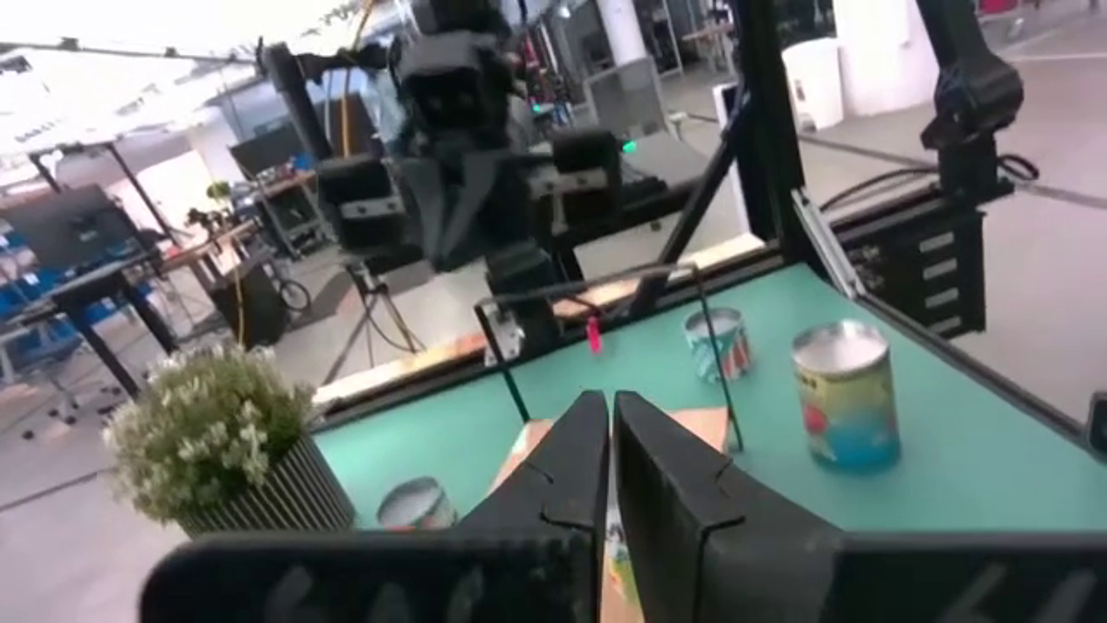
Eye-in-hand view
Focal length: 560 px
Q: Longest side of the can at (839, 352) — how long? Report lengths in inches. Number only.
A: 4.3
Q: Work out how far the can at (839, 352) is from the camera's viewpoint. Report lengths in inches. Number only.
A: 16.0
